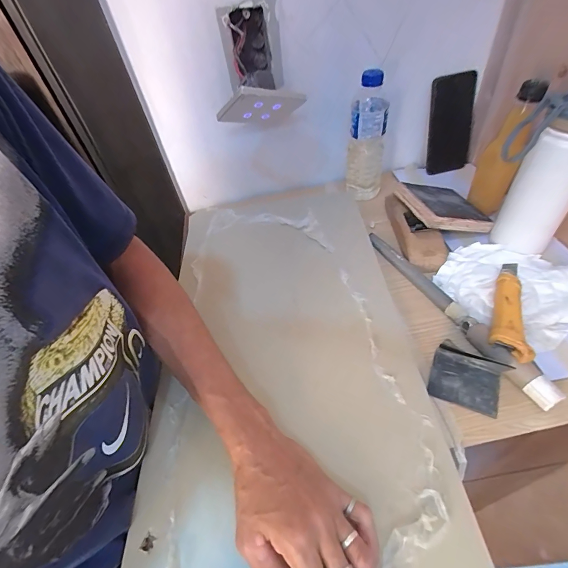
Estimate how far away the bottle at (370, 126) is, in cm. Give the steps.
Endpoints: (374, 68), (361, 200)
Physical span ≈ 23.4 cm
Apparent span = √((374 - 361)² + (200 - 68)²) = 133 px
Focal length ≈ 330 px
Distance from the camera = focal length × physical span / apparent span = 330 × 23.4 / 133 = 58.1 cm
